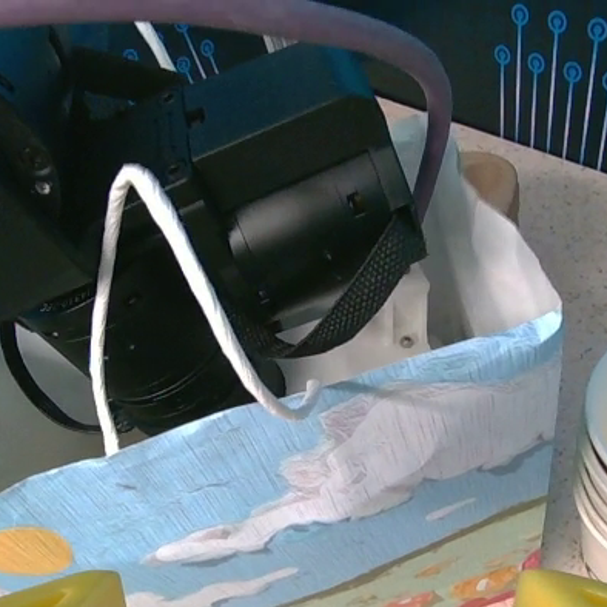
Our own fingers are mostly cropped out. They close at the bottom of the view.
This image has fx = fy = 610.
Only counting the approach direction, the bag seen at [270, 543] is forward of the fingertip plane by 10.4cm.
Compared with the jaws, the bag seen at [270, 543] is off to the left.
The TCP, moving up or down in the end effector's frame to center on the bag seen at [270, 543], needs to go 8.1cm down.
